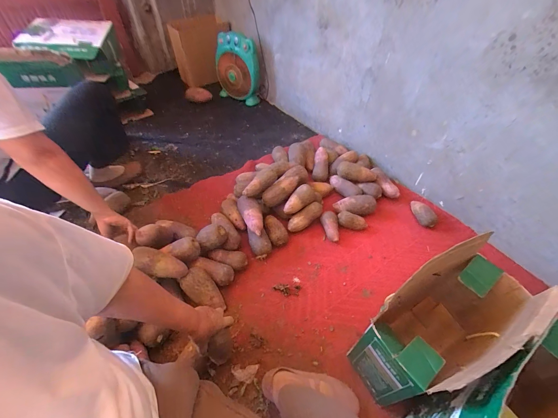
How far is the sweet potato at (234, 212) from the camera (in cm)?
102.3
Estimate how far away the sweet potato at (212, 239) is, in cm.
88.9
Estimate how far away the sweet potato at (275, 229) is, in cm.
97.8
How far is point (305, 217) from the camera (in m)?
0.982
